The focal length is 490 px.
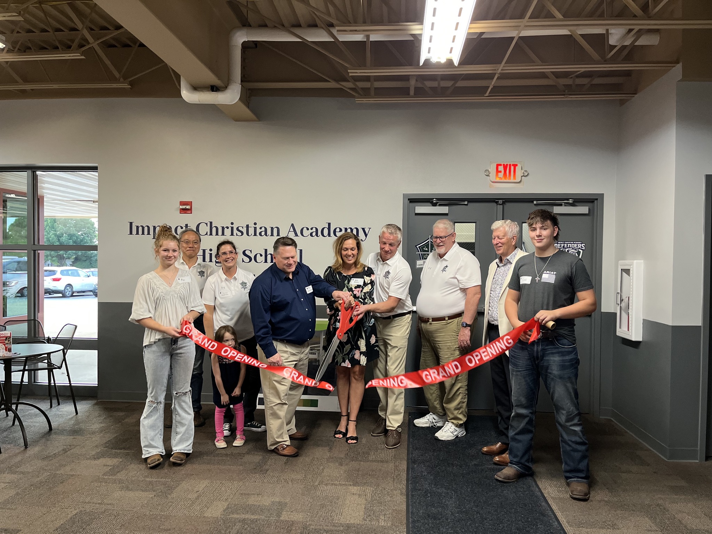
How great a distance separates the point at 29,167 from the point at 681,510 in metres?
6.63

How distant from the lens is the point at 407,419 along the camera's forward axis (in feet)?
15.3

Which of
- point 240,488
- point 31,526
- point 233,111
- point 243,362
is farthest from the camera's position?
point 233,111

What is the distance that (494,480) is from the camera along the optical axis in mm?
3305

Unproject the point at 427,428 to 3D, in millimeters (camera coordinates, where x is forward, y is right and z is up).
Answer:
(4367, 643, -1450)

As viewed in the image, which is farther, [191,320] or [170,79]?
[170,79]

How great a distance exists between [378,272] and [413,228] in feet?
3.57

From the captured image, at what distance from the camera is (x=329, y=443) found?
399cm

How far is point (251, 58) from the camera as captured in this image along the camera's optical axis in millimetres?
5086

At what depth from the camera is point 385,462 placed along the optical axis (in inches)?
142

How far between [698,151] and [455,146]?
205 centimetres

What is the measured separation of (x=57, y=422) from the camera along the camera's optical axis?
14.6ft

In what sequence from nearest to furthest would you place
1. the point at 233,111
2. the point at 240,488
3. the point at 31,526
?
the point at 31,526
the point at 240,488
the point at 233,111

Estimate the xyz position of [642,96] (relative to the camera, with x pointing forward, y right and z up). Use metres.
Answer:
(4.37, 2.57, 1.53)

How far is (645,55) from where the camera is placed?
4340 mm

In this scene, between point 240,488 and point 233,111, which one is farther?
point 233,111

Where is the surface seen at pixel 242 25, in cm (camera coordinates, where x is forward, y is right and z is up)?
(452, -105, 224)

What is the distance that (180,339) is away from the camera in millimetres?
3510

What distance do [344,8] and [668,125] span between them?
281 centimetres

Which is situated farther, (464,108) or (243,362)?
(464,108)

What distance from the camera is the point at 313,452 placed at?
378 centimetres

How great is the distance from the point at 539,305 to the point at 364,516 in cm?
168

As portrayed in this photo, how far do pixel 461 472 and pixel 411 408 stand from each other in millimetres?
1519
